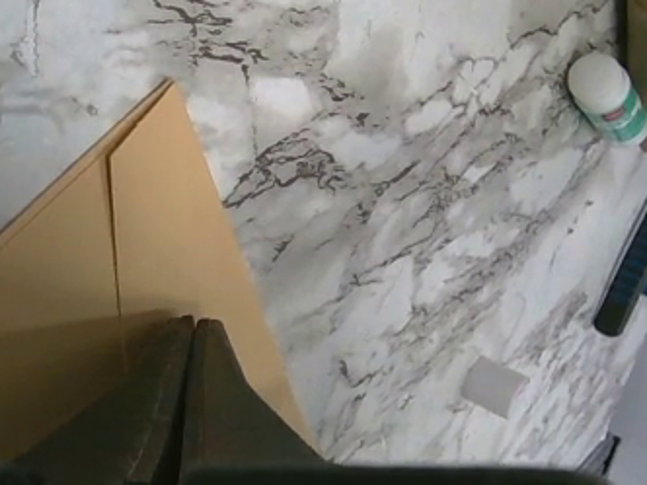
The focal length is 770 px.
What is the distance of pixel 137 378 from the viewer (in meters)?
0.107

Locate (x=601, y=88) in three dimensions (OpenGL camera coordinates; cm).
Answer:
(9.8, 5.5, -28.7)

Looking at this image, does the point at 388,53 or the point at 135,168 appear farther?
the point at 388,53

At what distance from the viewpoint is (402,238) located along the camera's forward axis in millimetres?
224

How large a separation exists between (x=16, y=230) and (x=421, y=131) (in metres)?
0.128

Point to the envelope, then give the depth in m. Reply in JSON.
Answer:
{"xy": [34, 337], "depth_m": 0.118}

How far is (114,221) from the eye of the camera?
0.125 meters

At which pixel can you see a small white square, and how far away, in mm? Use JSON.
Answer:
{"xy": [492, 386], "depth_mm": 325}

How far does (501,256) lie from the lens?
0.306m

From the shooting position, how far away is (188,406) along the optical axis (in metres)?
0.099

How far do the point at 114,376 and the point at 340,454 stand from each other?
123 mm

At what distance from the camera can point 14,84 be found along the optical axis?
0.101 meters

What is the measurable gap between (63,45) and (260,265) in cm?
7.5

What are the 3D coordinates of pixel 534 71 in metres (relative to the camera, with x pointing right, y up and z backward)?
(0.069, 0.057, -0.263)

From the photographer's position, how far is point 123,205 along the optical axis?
12.5cm

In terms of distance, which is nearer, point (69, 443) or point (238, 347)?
point (69, 443)

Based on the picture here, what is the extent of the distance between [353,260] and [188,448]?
12.4cm

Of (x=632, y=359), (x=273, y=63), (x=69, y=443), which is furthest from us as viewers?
(x=632, y=359)

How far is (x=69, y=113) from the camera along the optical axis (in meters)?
0.110
